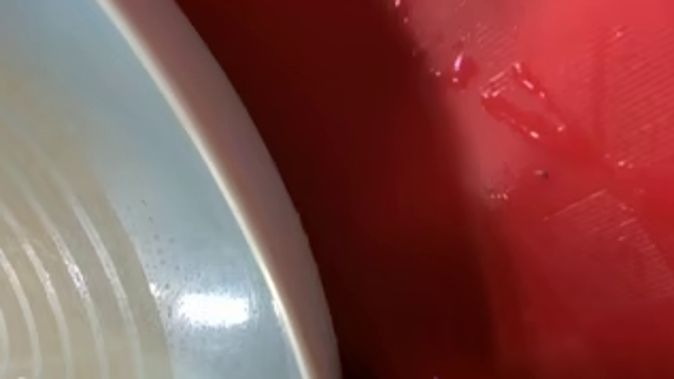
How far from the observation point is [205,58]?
3.36 inches

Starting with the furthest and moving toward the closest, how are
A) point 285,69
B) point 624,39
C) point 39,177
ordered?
point 39,177
point 285,69
point 624,39

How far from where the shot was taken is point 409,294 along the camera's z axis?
8.5 centimetres

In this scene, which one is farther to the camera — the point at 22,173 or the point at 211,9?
the point at 22,173

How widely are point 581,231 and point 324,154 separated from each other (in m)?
0.031

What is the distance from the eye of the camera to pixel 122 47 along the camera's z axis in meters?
0.089

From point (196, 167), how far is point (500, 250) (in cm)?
4.1

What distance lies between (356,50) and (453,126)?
1.4 centimetres

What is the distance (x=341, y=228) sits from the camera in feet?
0.284

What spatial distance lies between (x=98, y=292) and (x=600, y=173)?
3.20 inches

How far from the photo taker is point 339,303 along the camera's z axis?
9.2 cm

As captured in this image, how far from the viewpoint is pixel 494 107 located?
70 millimetres

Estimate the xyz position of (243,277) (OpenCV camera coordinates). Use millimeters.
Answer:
(-13, 12, 95)

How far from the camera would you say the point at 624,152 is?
65 mm

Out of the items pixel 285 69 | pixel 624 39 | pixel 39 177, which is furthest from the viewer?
pixel 39 177

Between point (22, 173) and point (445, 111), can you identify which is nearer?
point (445, 111)

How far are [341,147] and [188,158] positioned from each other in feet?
0.074

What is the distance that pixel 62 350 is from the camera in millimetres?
123

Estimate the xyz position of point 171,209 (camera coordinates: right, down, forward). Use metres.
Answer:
(-0.023, 0.003, 0.098)

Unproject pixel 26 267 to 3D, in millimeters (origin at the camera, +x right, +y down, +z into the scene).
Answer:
(-53, 13, 119)

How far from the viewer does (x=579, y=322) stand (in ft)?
0.245

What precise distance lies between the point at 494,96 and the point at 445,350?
0.110 ft
